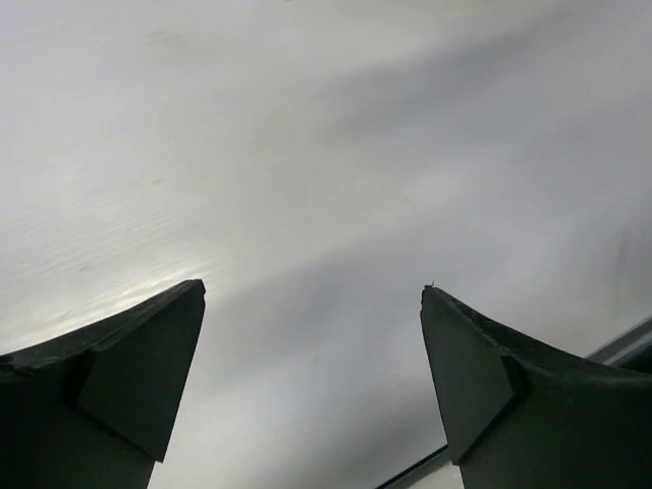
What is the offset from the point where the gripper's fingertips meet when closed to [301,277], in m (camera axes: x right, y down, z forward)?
(-0.013, 0.006, 0.161)

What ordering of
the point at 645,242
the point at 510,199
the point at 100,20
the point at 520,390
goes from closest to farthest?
the point at 520,390, the point at 100,20, the point at 510,199, the point at 645,242

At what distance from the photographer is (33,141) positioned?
27.9cm

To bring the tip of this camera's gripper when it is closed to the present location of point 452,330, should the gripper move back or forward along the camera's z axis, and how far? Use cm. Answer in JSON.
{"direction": "back", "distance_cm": 4.0}

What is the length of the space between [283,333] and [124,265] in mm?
125

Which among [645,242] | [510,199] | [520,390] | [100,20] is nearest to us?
[520,390]

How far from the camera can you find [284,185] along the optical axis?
1.030 feet

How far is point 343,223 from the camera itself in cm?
32.1

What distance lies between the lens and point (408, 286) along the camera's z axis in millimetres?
328

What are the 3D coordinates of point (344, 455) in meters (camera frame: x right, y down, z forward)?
(0.014, 0.159, 0.305)

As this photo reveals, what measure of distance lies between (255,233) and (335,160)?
8.8 centimetres

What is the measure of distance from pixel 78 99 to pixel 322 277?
22.2 centimetres

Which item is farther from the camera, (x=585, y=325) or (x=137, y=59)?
(x=585, y=325)

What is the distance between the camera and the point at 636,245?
0.38m

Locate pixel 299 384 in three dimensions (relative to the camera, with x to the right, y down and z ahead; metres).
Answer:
(-0.020, 0.103, 0.302)

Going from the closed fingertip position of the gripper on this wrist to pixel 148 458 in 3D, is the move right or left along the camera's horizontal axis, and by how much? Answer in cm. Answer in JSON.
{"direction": "left", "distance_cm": 4.2}

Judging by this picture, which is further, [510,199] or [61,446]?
[510,199]

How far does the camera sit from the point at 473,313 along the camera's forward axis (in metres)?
0.11

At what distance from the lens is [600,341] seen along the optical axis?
36.3 cm

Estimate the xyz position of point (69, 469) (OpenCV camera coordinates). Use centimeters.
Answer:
(-5.0, 4.3, 7.7)

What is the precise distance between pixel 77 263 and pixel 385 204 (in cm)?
23.4

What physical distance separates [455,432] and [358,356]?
0.21 metres

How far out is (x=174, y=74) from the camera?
304 millimetres

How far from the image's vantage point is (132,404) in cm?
9.8

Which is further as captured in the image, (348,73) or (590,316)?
(590,316)

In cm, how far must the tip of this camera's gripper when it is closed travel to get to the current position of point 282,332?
16.3

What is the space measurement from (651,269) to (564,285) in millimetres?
101
